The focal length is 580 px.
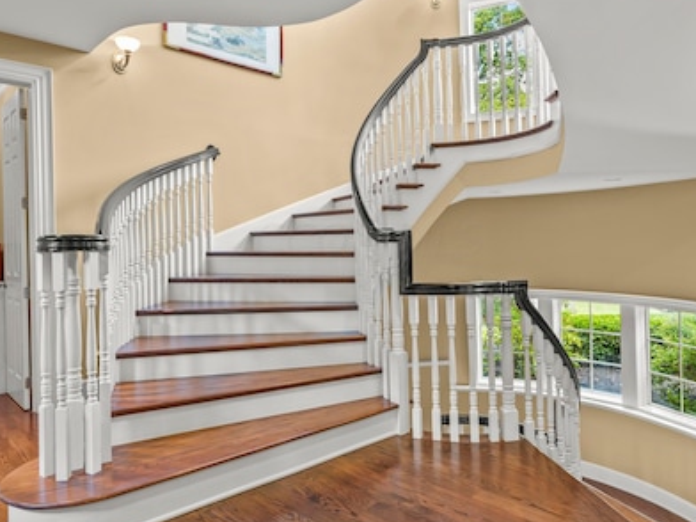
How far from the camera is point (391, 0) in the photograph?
20.6ft

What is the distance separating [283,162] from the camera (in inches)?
206

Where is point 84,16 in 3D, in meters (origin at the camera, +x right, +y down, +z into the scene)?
(-1.45, -1.35, 3.19)

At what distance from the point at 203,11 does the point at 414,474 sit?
8.44ft

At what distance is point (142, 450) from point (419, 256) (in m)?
4.00

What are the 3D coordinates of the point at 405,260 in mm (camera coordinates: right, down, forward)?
(308, -7, 3045)

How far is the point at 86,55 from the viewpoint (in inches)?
150

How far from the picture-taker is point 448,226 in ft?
19.7

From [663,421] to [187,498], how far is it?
407 centimetres

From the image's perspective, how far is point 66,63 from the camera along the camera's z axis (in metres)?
3.71

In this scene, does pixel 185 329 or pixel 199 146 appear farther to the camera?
pixel 199 146

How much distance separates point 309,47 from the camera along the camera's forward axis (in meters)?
5.48

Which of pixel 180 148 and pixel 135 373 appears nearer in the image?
pixel 135 373

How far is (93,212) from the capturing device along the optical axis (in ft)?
12.7

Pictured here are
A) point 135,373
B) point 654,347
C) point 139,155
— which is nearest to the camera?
point 135,373

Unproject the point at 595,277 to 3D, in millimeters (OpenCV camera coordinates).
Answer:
(2234, 149, 5144)

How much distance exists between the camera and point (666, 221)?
15.1 ft

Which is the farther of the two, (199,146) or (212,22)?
(199,146)

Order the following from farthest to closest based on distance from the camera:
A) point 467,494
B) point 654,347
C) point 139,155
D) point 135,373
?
point 654,347 → point 139,155 → point 135,373 → point 467,494

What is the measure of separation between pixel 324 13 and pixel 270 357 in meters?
1.90

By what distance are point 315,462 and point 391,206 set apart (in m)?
2.16

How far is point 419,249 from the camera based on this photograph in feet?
20.1

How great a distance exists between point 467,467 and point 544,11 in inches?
81.9
